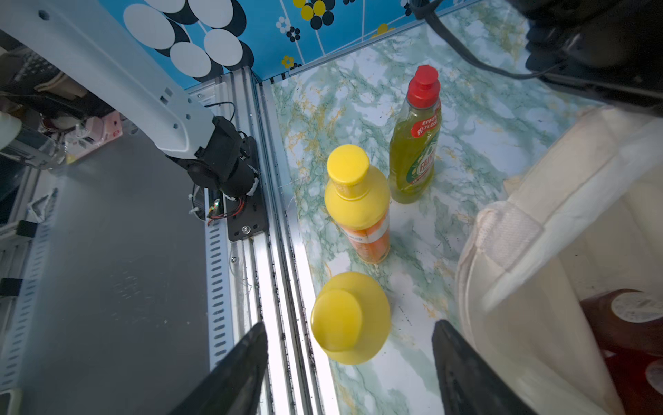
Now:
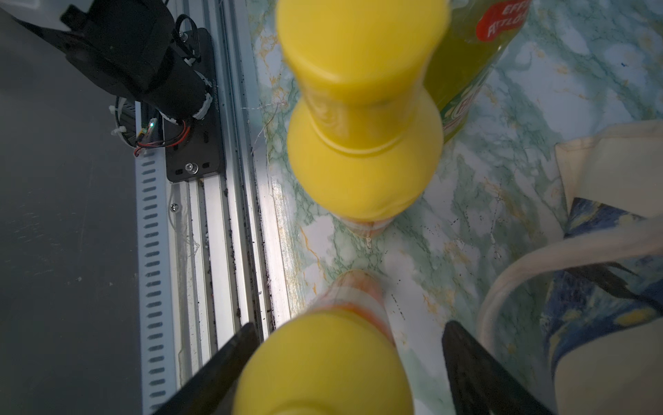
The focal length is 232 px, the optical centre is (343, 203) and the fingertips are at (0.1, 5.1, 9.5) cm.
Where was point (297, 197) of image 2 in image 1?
[321, 241]
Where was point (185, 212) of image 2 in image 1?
[241, 262]
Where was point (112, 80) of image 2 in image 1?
[209, 180]
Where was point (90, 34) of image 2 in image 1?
[205, 158]
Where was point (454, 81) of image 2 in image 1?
[409, 156]
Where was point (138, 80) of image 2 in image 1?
[222, 177]
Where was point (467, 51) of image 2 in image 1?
[411, 141]
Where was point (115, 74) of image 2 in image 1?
[211, 176]
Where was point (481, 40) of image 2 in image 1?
[415, 137]
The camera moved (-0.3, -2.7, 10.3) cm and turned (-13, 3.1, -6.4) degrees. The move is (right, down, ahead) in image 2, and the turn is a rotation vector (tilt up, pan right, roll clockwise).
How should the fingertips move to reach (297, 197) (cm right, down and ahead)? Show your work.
Same point in image 1: (321, 241)
Lens distortion: small, but non-square pixels can throw off triangulation
Depth by eye ≈ 27.5 cm
Right of the camera = (x - centre x) × depth / focal length = (297 - 343) × 27.5 / 232 = -5.5 cm
Down from the camera = (y - centre y) × depth / focal length = (197 - 203) × 27.5 / 232 = -0.7 cm
From the fingertips = (right, down, depth) - fingertips = (-5.5, -0.7, 27.5) - (0.1, 5.1, 9.5) = (-5.6, -5.8, 18.0) cm
Between the fingers? no
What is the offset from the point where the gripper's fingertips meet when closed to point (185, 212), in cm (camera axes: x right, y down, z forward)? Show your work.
Same point in image 1: (241, 262)
Lens distortion: small
Without the rotation = (241, 262) rotated by (13, -3.1, 6.4) degrees = (225, 197)
Parallax in x = 225 - 185 = 40 px
Pixels from centre = 225 - 343 = -118 px
Depth = (focal length × move right - pixels from centre × move ahead) / parallax = (232 × (-0.3) - (-118) × 10.3) / 40 = (-69.6 - (-1215.4)) / 40 = 1145.8 / 40 = 28.6 cm
Right of the camera ≈ -19.7 cm
Down from the camera ≈ 1.1 cm
From the fingertips = (right, down, depth) - fingertips = (-19.7, 1.1, 28.6) - (0.1, 5.1, 9.5) = (-19.8, -4.0, 19.1) cm
Between the fingers? no
